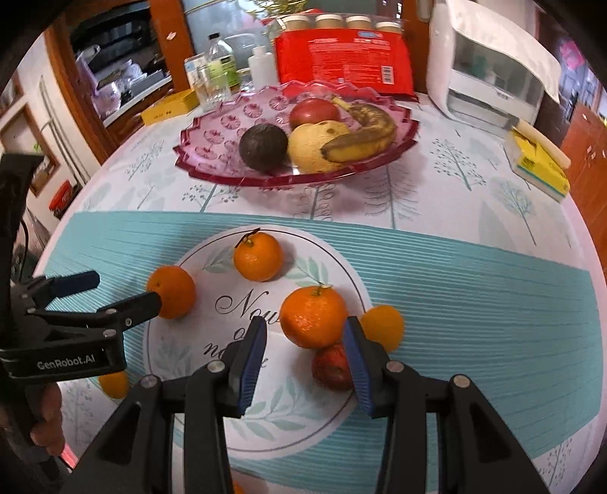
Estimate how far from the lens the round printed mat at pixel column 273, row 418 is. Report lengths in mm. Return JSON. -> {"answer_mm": 136}
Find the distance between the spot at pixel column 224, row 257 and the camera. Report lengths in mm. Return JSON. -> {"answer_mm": 210}
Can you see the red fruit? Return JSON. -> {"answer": true}
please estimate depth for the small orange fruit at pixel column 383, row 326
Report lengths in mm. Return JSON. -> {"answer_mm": 138}
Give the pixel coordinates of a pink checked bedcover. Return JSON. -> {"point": null}
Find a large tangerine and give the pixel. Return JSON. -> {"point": [172, 290]}
